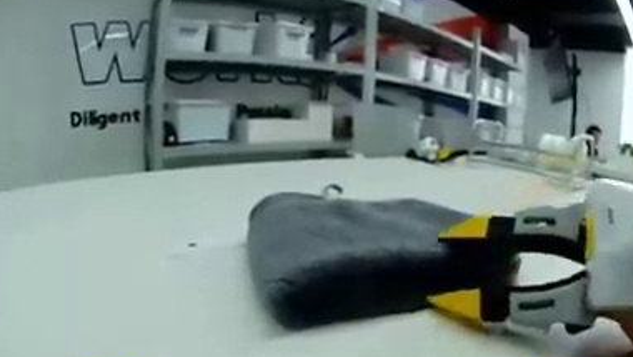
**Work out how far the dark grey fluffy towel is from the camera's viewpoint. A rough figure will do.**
about 25 centimetres

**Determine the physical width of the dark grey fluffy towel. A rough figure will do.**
about 15 centimetres

